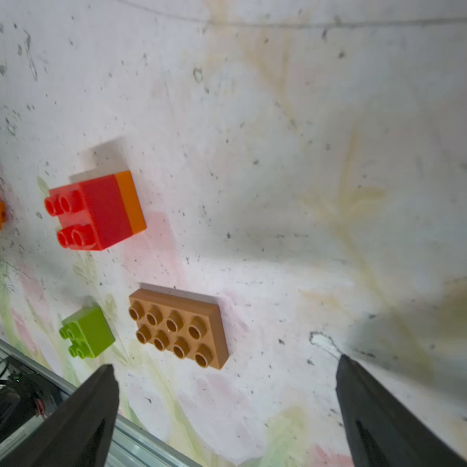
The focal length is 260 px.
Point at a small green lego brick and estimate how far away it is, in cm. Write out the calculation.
Position in the image: (85, 328)
Edge pixels: (76, 312), (97, 356)
Apparent span = √((97 − 76)² + (356 − 312)²) = 49 px
True span ≈ 3.6 cm
Depth = focal length × true span / apparent span = 260 × 3.6 / 49 = 19.1 cm
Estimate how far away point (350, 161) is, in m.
0.083
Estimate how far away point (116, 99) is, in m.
0.129
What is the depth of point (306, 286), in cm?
10.6
